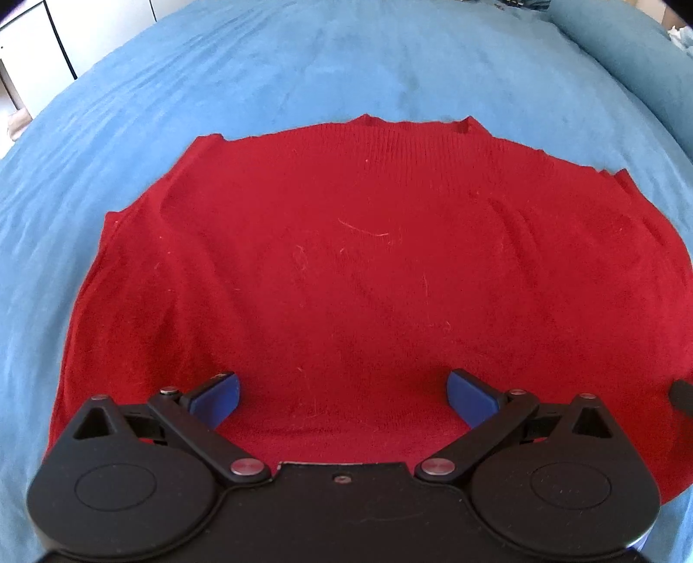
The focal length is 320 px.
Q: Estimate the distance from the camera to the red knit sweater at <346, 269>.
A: 16.1 cm
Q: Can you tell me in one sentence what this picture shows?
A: A red knitted garment lies on a blue cloth-covered surface that looks like a bed, with a black gripper in front of it.
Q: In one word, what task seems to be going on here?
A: Folding
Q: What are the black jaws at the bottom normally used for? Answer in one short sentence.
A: They are used for gripping and picking things up.
